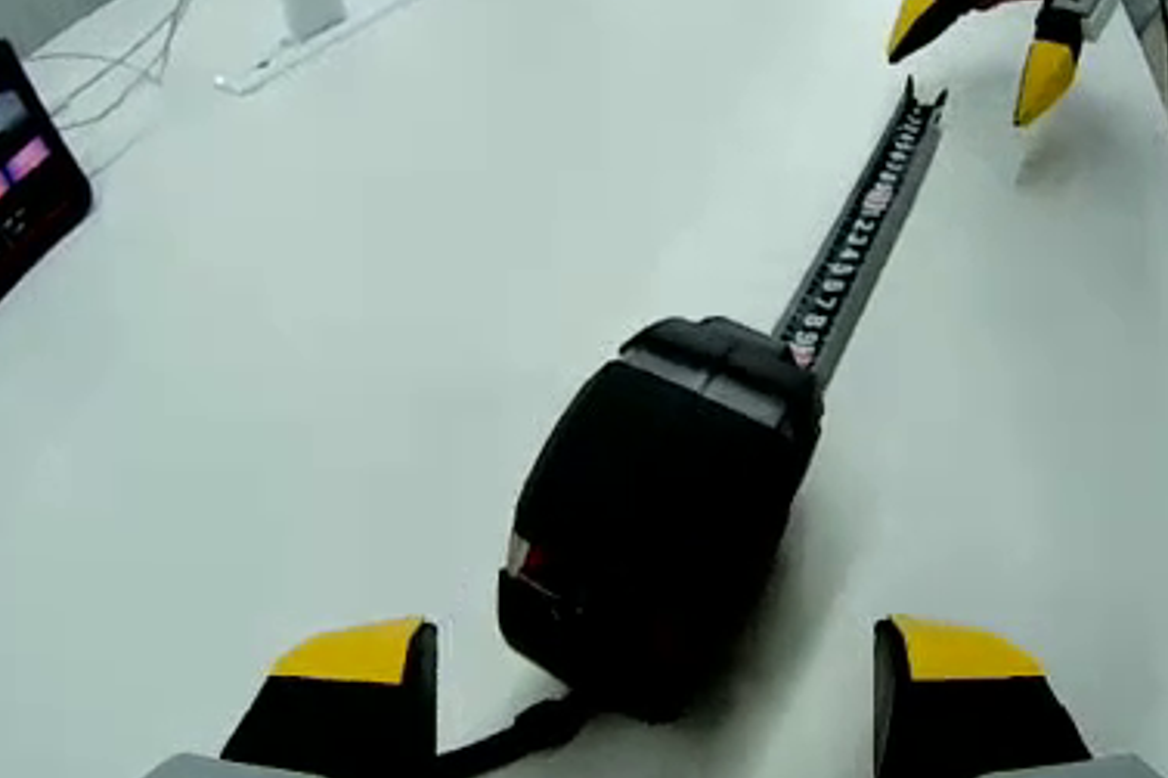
1. What's the minimum gripper opening that fits around the black tape measure case in meters? Number only.
0.043
2. Report the depth value at the black tape measure case. Measure in meters. Number only.
0.104
3. Give me the direct distance from the thin black strap at (549, 720) to the black tape measure case at (673, 463). Measure in meters. Number only.
0.087
